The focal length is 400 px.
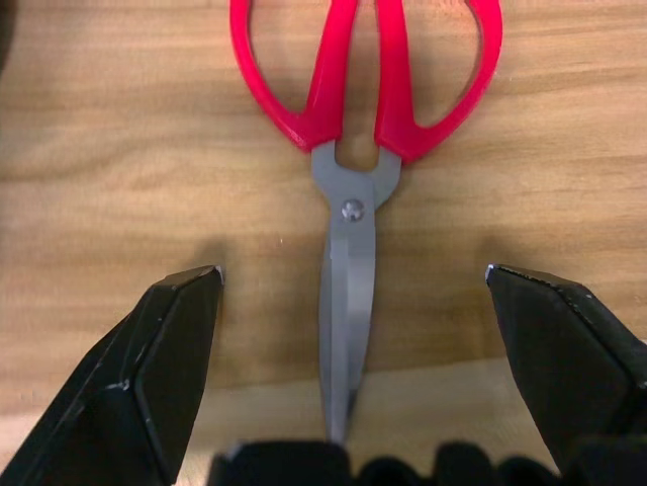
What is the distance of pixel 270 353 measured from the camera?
0.347 feet

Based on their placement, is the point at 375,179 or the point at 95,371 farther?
the point at 375,179

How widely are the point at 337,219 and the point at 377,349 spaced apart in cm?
3.6

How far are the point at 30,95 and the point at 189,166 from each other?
2.16 inches

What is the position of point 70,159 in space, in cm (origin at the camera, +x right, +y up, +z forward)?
(-7.4, 2.6, 11.7)

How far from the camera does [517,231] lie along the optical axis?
116mm

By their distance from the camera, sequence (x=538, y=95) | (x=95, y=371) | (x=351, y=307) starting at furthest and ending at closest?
(x=538, y=95), (x=351, y=307), (x=95, y=371)

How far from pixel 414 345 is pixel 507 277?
30 mm

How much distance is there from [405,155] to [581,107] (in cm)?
6.3

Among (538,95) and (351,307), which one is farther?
(538,95)

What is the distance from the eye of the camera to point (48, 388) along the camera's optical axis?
10.3cm

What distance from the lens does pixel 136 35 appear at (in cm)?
12.5

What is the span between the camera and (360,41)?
0.126 meters

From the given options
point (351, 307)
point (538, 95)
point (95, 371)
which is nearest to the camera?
point (95, 371)

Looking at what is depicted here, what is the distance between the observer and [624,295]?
0.114 m

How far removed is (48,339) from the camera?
0.106 meters

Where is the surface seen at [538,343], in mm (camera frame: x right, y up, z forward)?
(45, -20, 82)

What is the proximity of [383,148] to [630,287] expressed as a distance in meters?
0.082

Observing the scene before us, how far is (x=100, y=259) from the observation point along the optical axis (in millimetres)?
111

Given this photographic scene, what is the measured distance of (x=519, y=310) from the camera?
8.9 cm

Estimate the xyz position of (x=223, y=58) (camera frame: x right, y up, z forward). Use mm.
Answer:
(-31, 59, 125)

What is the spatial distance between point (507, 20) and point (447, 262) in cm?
8.6
